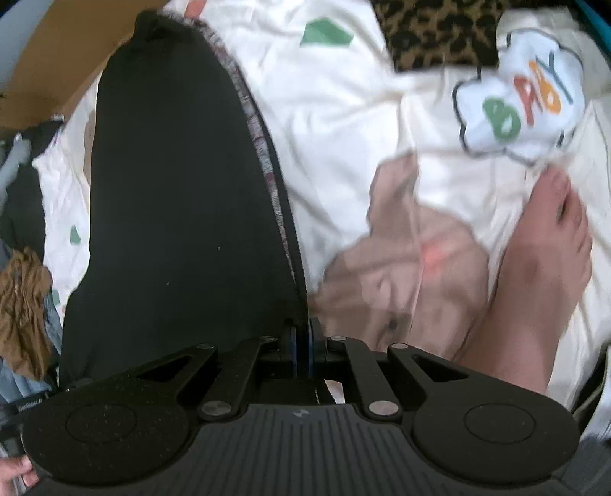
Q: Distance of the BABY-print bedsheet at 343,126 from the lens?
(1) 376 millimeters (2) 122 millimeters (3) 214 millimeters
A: (3) 214 millimeters
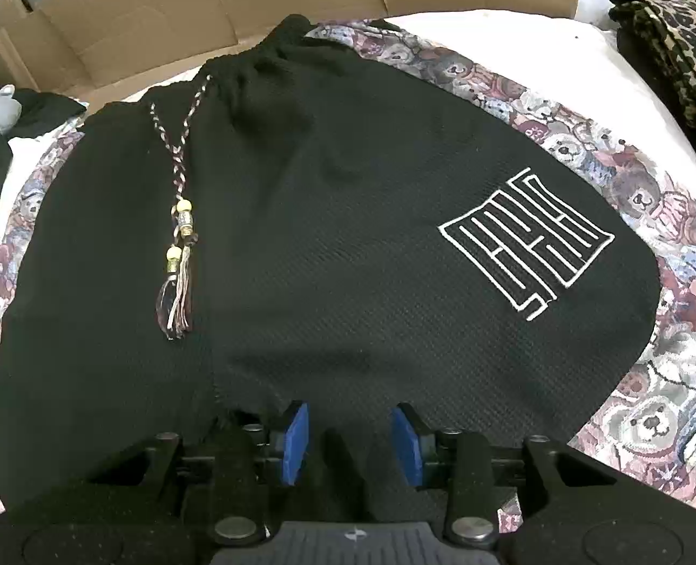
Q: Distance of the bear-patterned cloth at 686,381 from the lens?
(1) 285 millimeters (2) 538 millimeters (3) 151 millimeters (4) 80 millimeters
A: (3) 151 millimeters
